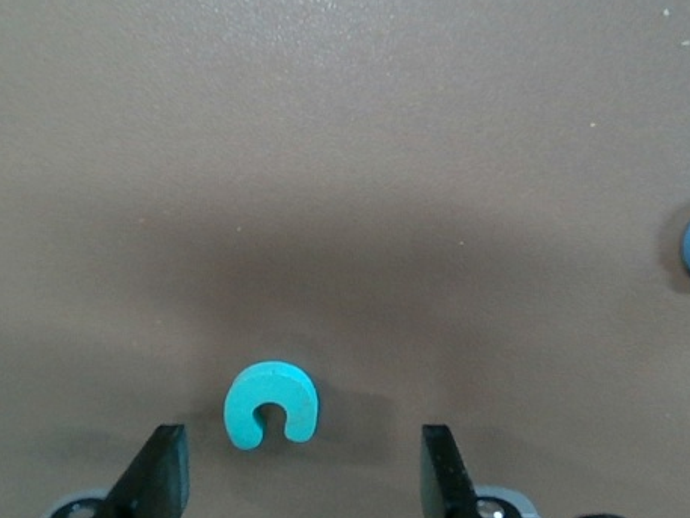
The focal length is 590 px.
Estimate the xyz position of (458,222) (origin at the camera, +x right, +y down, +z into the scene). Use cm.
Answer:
(3.0, -1.0, 15.6)

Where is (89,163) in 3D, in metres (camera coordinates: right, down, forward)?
(-0.066, -0.025, 0.149)

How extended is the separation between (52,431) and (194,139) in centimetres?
9.2

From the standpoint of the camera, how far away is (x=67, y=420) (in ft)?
0.543

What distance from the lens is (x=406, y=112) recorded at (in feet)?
0.489

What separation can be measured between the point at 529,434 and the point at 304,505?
68 millimetres

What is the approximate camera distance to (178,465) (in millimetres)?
153

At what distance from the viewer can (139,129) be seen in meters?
0.148

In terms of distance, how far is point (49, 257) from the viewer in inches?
6.09

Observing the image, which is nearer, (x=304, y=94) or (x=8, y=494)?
(x=304, y=94)

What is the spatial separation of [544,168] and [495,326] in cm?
4.5

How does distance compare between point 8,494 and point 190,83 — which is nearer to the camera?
point 190,83

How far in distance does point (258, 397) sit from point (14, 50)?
0.357ft

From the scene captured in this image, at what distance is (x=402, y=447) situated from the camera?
0.560ft

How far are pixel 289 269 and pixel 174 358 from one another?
41mm

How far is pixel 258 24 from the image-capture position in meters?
0.143

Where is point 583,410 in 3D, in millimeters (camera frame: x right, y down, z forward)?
(68, 43, 170)

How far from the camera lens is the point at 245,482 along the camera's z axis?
0.172m

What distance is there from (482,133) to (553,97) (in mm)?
20

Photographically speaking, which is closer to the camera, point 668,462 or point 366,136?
point 366,136

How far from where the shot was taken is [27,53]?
143 millimetres
